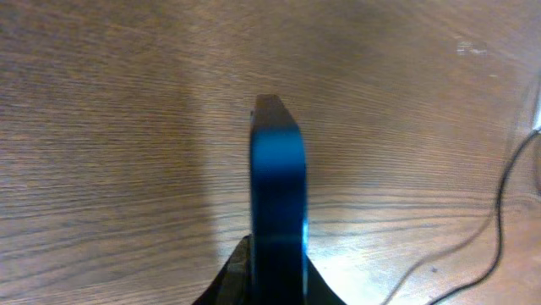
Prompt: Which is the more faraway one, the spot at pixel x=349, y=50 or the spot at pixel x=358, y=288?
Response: spot at pixel x=358, y=288

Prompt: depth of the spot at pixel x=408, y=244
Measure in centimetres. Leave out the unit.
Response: 24.9

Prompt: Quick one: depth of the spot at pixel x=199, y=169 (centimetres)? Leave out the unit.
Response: 14.5

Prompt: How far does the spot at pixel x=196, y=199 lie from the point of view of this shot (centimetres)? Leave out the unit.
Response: 14.6

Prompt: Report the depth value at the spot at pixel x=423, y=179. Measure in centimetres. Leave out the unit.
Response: 24.5

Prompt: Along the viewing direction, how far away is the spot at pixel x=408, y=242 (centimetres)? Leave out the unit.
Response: 24.9

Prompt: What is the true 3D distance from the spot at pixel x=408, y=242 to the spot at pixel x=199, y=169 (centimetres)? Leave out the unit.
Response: 20.7

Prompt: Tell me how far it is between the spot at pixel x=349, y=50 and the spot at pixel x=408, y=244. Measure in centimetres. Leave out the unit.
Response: 18.2

